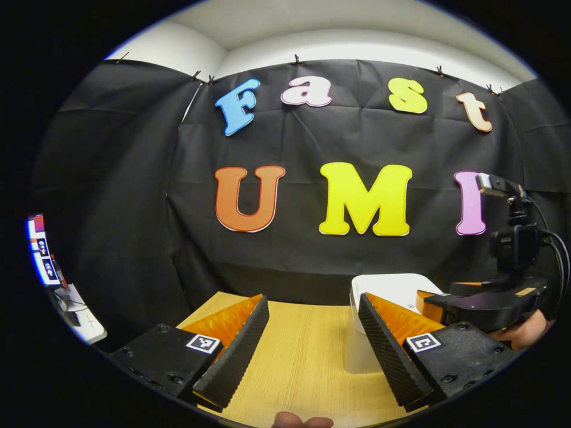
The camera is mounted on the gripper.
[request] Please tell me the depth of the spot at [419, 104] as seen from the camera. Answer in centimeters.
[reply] It's about 56.0 centimeters away.
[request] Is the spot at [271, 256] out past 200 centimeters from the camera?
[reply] no
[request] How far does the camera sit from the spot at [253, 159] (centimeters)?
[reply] Estimated at 75.4 centimeters.
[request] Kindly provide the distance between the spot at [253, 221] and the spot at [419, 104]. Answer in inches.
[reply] Around 37.4 inches, point to point.
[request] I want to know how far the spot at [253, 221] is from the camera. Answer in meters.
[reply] 0.756 meters from the camera.
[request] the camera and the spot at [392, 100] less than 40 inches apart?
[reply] yes
